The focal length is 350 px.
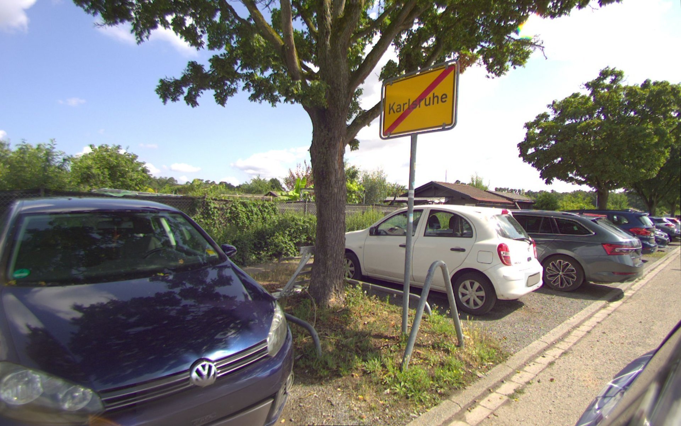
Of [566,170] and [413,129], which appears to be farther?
[566,170]

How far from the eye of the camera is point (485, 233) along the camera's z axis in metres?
5.09

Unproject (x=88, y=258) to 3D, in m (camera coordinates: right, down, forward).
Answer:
(-2.73, 0.52, 3.88)

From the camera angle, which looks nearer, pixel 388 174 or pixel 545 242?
pixel 545 242

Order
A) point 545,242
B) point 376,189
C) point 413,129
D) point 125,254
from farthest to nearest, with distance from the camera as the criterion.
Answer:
point 376,189
point 545,242
point 413,129
point 125,254

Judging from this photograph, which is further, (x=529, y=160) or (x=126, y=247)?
(x=529, y=160)

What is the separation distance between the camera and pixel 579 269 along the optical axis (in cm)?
651

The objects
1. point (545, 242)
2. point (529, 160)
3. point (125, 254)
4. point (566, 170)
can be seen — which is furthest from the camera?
point (566, 170)

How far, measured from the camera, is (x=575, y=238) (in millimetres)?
6558

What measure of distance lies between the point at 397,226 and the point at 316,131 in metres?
2.67

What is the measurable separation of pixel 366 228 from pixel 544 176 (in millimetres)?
11206

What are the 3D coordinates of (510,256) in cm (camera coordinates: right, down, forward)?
(243, 63, 489)

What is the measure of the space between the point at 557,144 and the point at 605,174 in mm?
1903

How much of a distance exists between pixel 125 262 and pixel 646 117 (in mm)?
17168

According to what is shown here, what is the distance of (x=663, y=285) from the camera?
7.40 metres

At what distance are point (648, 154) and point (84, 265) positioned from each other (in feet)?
59.7

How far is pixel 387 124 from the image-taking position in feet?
13.5

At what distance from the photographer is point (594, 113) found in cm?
1519

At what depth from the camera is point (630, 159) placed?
13723 millimetres

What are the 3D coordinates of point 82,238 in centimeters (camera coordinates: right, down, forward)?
(-294, 33, 408)

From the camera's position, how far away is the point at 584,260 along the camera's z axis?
252 inches

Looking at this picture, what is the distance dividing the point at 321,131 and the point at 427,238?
95.4 inches

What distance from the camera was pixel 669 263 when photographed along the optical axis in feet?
34.9
